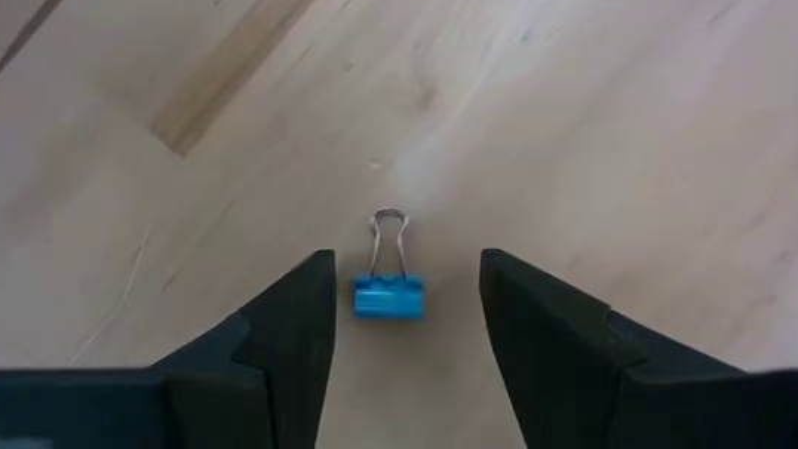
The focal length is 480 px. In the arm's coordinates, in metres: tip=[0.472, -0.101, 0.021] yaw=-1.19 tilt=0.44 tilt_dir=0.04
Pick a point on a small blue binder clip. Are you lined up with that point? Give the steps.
Small blue binder clip: pixel (389, 295)
Going straight down, the gripper lands at: (401, 267)
Error right in the image ≈ -0.004 m
Error up in the image ≈ -0.006 m
Image right, in the arm's axes = (cos(yaw), sin(yaw)) = (cos(-1.19), sin(-1.19)) = (0.372, -0.928)
Image up, in the arm's axes = (-sin(yaw), cos(yaw)) = (0.928, 0.372)
Move = error right × image right + error up × image up = -0.004 × (0.372, -0.928) + (-0.006) × (0.928, 0.372) = (-0.007, 0.001) m
Target = tip + move = (0.472, -0.101) + (-0.007, 0.001) = (0.465, -0.100) m
Length of the move = √((-0.007)² + 0.001²) = 0.007 m
Lined up (within 0.02 m)? 0.007 < 0.02, so yes
